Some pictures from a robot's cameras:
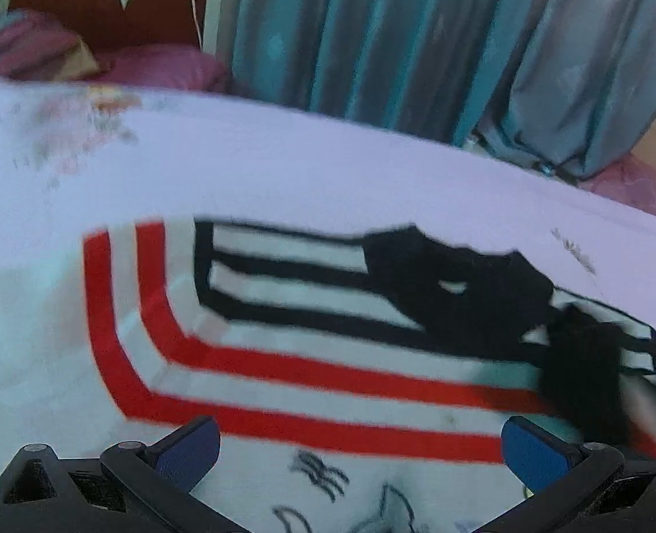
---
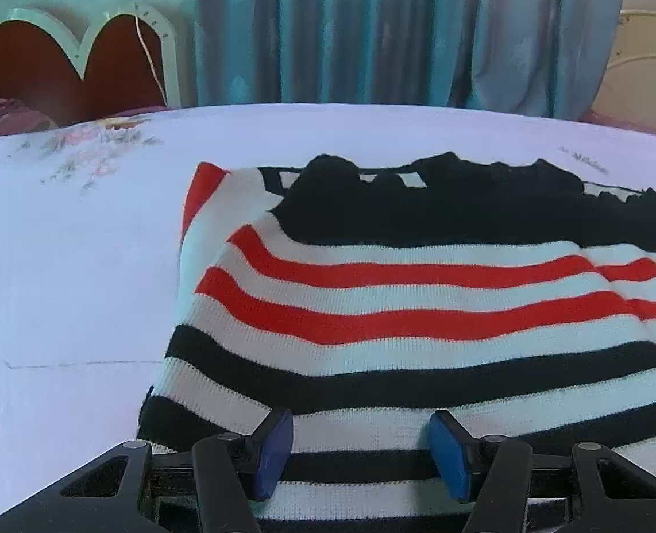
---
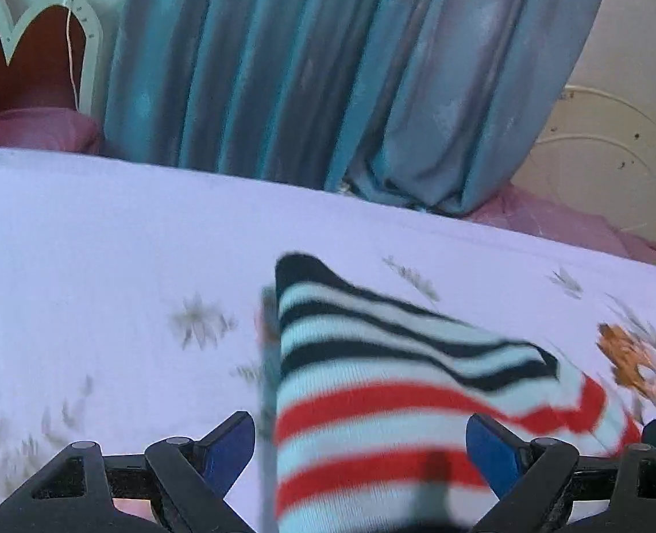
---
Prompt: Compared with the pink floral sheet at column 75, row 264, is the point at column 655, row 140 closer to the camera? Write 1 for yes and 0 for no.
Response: 0

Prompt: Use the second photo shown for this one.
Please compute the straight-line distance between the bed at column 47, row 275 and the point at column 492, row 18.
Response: 145.0 centimetres

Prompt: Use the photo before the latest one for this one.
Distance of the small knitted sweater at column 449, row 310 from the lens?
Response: 19.2 centimetres

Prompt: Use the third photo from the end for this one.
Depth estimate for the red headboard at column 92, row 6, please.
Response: 123.8 centimetres

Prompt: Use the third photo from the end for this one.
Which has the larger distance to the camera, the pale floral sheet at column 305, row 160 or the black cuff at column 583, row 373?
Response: the pale floral sheet

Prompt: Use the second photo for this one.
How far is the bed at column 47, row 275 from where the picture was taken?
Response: 24.1 centimetres

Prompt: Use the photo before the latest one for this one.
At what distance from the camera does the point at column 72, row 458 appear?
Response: 14.2 centimetres

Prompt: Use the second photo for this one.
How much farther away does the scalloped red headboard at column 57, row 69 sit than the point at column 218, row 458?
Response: 121.0 centimetres

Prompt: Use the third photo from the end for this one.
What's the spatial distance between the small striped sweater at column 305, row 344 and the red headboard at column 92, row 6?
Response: 170.8 centimetres

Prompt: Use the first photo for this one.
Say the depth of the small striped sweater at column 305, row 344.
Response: 24.5 centimetres

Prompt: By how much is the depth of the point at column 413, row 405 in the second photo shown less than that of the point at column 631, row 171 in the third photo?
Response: 144.7 centimetres

